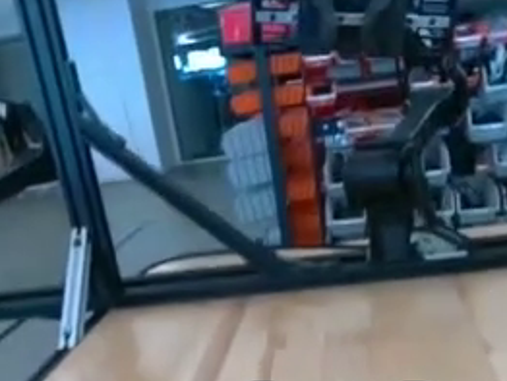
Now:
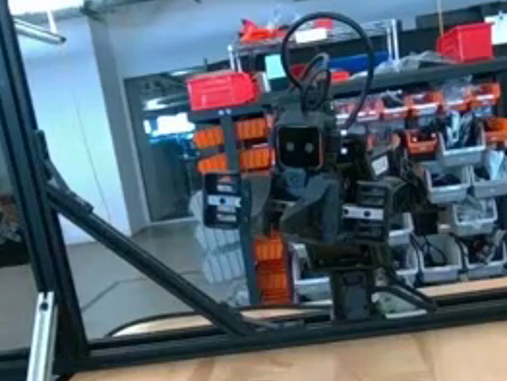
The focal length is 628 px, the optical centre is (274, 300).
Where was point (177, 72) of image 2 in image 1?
[208, 4]
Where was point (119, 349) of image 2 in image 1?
[151, 286]
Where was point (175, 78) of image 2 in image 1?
[206, 10]
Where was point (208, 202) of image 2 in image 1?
[240, 139]
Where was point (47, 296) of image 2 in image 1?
[80, 232]
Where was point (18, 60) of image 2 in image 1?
out of view
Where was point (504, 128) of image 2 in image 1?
out of view
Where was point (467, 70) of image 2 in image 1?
out of view
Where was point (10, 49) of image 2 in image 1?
out of view
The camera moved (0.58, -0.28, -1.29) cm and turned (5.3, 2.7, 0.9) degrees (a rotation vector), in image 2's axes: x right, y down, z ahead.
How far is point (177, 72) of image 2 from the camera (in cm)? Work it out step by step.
In image 1: (208, 4)
Lens distortion: small
Without the rotation = (208, 4) rotated by (-5.3, -2.7, -0.9) degrees = (177, 72)
Shift in x = 177 - 177 = 0 px, too small to triangulate
Estimated depth ≈ 519.0 cm
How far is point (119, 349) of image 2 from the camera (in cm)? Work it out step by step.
In image 1: (151, 286)
Lens distortion: small
Without the rotation = (151, 286) rotated by (-5.3, -2.7, -0.9) degrees = (120, 347)
Shift in y = 347 - 349 = -2 px, too small to triangulate
Estimated depth ≈ 78.6 cm
